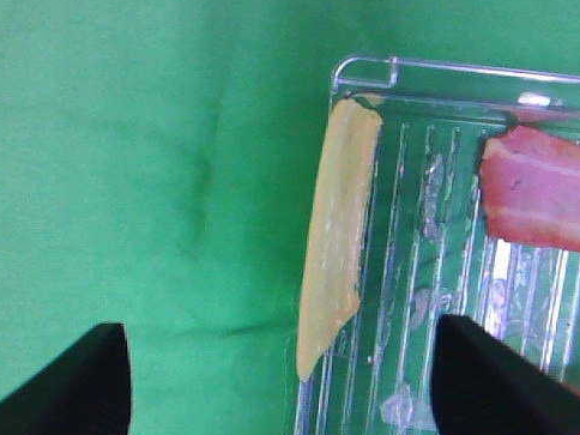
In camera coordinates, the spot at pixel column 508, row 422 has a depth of 3.5 in.
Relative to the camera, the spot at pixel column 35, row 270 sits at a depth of 9.8 in.
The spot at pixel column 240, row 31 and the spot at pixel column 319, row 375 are 6.0 in apart.
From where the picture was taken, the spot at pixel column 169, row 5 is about 9.3 in away.
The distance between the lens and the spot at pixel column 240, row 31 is 9.5 in.
